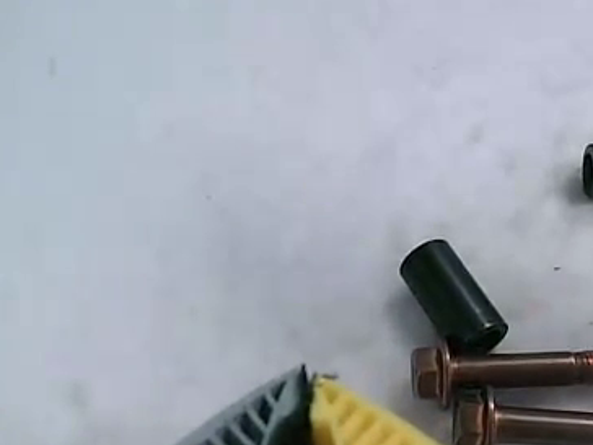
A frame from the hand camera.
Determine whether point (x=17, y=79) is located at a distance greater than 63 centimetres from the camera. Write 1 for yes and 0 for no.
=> 0
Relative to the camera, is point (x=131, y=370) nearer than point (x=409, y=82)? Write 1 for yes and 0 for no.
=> 1
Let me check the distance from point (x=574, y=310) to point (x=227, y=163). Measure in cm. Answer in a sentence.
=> I'd say 13.0 centimetres.
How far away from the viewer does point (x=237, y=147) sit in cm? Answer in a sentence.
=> Point (x=237, y=147) sits about 27.2 centimetres away.
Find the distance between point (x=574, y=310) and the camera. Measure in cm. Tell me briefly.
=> Around 21.1 centimetres.
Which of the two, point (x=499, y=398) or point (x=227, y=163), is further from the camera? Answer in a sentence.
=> Point (x=227, y=163) is further.
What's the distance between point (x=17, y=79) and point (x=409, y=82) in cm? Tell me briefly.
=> ~15.8 centimetres
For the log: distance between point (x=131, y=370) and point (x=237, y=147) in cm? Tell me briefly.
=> About 9.0 centimetres apart.
